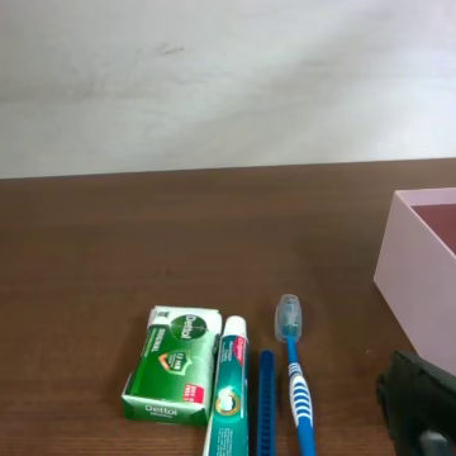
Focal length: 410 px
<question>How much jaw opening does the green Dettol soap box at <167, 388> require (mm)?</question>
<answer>50</answer>
